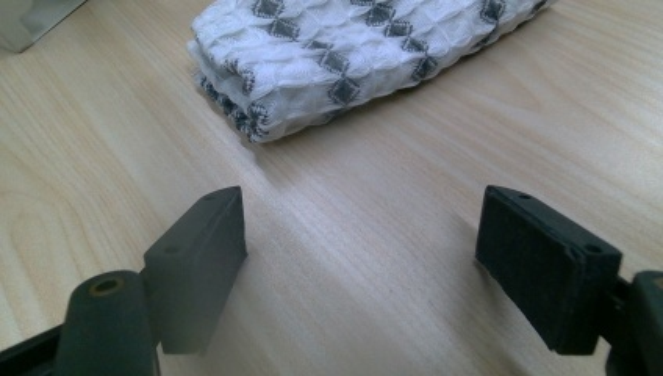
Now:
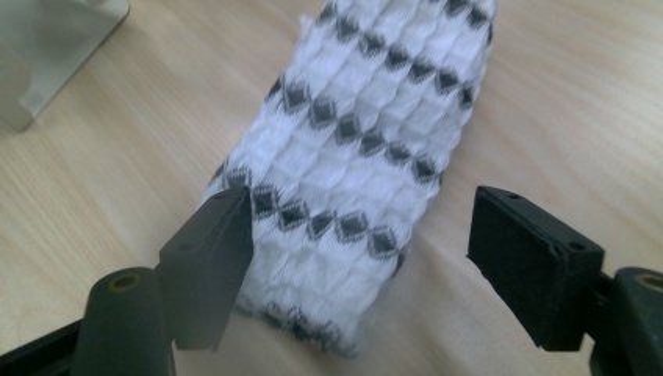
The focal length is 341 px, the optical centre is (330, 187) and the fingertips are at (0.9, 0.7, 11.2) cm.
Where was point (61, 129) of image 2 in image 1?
[57, 51]
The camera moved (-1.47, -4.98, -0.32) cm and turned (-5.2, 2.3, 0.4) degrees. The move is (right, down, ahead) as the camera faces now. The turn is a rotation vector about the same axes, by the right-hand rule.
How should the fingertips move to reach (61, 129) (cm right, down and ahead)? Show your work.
In image 1: (57, 51)
Lens distortion: small
Without the rotation = (57, 51) rotated by (5.2, -2.3, -0.4) degrees = (20, 10)
Parallax in y = 10 - 129 = -119 px
Pixels from centre = 10 - 187 = -177 px
Depth = (focal length × move down - pixels from centre × move ahead) / parallax = (341 × (-4.98) - (-177) × (-0.32)) / (-119) = (-1698.18 - 56.64) / (-119) = -1754.82 / (-119) = 14.7 cm
Right of the camera = (x - centre x) × depth / focal length = (61 - 330) × 14.7 / 341 = -11.6 cm
Down from the camera = (y - centre y) × depth / focal length = (129 - 187) × 14.7 / 341 = -2.5 cm
From the fingertips = (right, down, depth) - fingertips = (-11.6, -2.5, 14.7) - (0.9, 0.7, 11.2) = (-12.5, -3.2, 3.5) cm
Between the fingers? no
